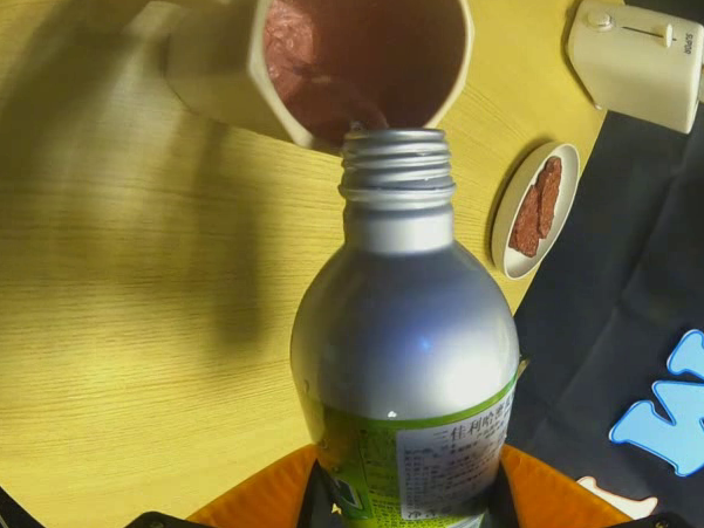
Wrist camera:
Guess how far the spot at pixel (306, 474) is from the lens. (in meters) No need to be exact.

0.11 meters from the camera.

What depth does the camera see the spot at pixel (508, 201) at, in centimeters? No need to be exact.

41 centimeters.

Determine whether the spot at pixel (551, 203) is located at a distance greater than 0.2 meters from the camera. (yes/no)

yes

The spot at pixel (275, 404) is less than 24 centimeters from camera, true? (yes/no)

no

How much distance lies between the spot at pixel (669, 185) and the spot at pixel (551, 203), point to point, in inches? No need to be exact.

About 12 inches.

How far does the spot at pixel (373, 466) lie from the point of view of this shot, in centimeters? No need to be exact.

Depth: 9 centimeters.

